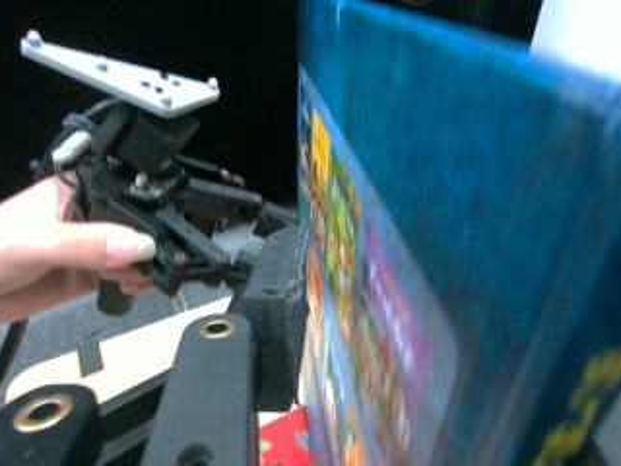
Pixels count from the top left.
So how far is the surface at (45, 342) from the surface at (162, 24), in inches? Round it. 47
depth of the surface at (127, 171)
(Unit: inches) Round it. 9
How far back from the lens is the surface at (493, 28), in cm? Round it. 132
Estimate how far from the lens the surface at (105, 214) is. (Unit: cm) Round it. 23
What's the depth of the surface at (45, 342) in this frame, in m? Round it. 1.55
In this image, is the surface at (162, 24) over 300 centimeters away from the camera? no
